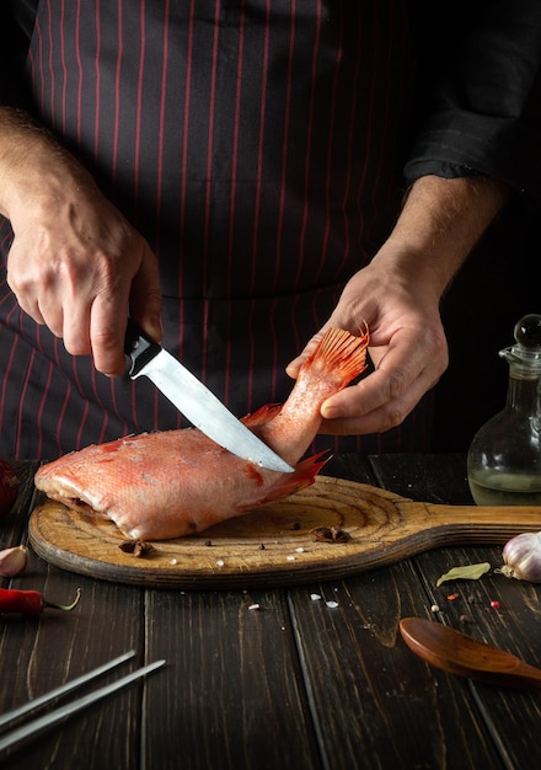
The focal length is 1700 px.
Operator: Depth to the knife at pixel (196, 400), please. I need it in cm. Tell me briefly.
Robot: The knife at pixel (196, 400) sits 143.7 centimeters from the camera.
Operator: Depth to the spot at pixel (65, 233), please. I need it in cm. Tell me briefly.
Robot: The spot at pixel (65, 233) sits 146.8 centimeters from the camera.
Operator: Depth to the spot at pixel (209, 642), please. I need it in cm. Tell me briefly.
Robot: The spot at pixel (209, 642) sits 126.4 centimeters from the camera.
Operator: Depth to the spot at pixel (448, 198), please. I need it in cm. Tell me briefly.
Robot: The spot at pixel (448, 198) sits 165.3 centimeters from the camera.
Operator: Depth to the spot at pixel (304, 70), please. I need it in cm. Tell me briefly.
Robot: The spot at pixel (304, 70) sits 160.3 centimeters from the camera.
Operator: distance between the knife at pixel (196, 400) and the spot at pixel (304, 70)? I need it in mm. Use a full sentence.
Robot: The knife at pixel (196, 400) and the spot at pixel (304, 70) sit about 364 millimeters from each other.
